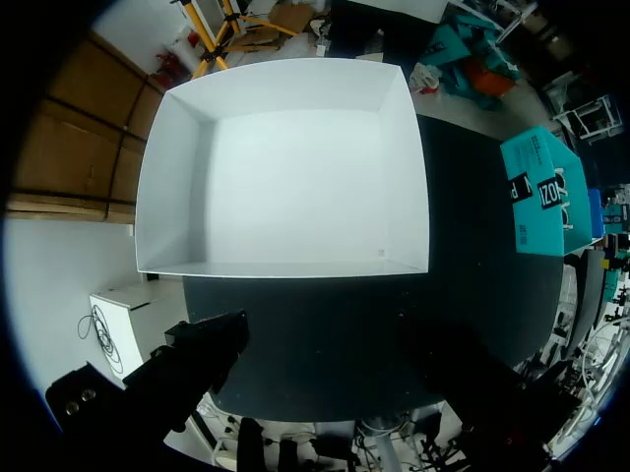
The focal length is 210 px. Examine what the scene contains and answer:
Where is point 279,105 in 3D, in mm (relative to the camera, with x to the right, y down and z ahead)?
(-85, -258, 319)

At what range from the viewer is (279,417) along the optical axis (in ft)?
1.143

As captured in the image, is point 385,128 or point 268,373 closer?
point 385,128

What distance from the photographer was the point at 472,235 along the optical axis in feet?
1.159

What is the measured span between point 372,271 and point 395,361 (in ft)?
0.813

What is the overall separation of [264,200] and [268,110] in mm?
184

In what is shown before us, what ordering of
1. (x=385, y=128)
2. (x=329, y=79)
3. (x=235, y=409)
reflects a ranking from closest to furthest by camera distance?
1. (x=329, y=79)
2. (x=385, y=128)
3. (x=235, y=409)

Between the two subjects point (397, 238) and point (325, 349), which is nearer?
point (397, 238)

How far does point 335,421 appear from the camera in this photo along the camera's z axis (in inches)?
13.85

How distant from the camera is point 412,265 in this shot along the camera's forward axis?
9.66 inches

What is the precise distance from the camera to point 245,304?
0.342 m

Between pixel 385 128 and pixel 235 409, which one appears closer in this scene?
pixel 385 128

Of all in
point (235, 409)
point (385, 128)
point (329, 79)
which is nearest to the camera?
point (329, 79)

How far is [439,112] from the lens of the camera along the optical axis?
1.097 metres

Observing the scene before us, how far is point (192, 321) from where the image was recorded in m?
0.341

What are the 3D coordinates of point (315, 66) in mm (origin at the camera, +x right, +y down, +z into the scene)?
(-14, -264, 224)

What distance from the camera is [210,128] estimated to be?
0.332 m

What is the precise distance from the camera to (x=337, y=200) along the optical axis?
34.3 centimetres

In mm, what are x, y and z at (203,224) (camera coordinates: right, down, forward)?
(-224, -35, 336)

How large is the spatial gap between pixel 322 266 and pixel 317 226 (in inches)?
3.23

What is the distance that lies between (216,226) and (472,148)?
0.570 m

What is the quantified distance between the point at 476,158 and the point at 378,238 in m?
0.318

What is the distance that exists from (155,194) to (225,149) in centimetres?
16.1
